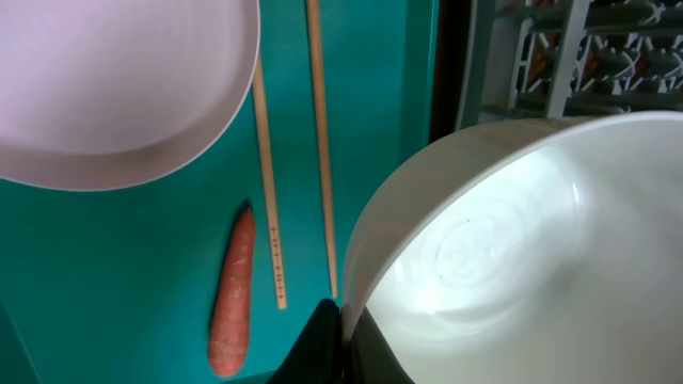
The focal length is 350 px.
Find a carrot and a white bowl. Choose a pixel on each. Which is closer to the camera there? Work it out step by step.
Carrot: pixel (228, 334), depth ≈ 24.6 cm
White bowl: pixel (513, 273), depth ≈ 13.1 cm
Comparison: 13.1 < 24.6
Closer: white bowl
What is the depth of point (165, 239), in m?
0.234
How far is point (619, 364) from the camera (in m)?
0.119
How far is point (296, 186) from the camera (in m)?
0.246
